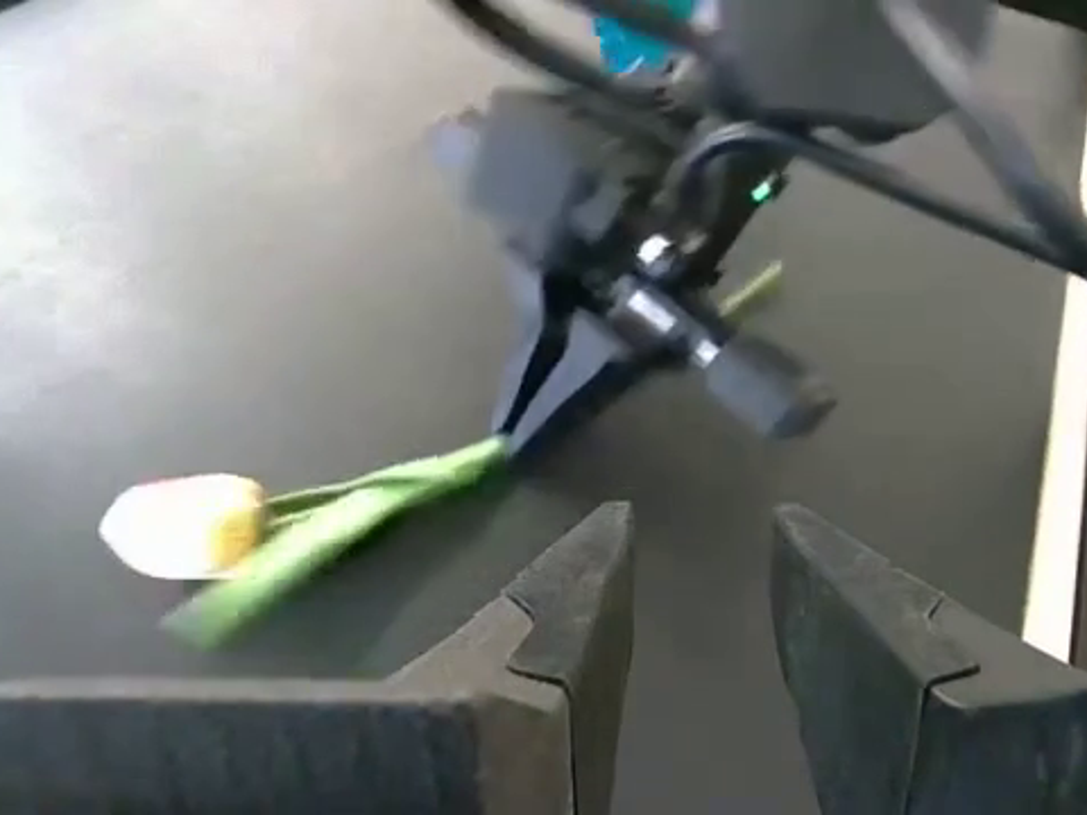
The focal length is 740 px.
how wide the tulip located at 184,526 is? Approx. 1.4 in
Estimate how far from the lens the tulip located at 184,526 is. Approx. 9.5 in
